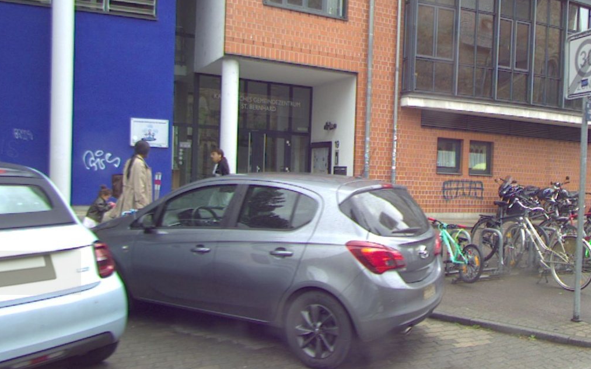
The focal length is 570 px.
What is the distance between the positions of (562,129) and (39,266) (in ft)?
60.7

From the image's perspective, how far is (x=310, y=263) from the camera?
14.9 feet

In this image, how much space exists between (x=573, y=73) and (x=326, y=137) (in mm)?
11175

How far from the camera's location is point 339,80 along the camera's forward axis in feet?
53.0

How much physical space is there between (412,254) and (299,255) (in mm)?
955

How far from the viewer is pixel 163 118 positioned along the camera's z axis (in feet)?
44.9

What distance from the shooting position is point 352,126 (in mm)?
15393

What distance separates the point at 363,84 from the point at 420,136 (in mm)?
2348

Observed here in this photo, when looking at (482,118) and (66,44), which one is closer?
(66,44)

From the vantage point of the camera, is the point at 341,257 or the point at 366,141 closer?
the point at 341,257

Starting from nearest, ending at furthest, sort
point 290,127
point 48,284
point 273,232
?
1. point 48,284
2. point 273,232
3. point 290,127

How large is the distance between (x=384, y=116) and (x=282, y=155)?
353cm

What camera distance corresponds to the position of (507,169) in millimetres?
17770

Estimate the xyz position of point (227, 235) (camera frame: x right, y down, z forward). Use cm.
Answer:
(-58, 43, 508)

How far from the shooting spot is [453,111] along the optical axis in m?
16.8

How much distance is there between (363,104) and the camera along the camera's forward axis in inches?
605

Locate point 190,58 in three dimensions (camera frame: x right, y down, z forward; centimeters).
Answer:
(-286, -334, 1641)

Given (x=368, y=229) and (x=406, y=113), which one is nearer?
(x=368, y=229)

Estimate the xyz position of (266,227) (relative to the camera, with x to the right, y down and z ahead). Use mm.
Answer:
(-234, 345, 4858)

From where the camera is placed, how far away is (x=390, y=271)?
14.7ft

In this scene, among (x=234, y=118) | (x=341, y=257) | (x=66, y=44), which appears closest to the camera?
(x=341, y=257)

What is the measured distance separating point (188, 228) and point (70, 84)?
9110mm

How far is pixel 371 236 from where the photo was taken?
4480 millimetres
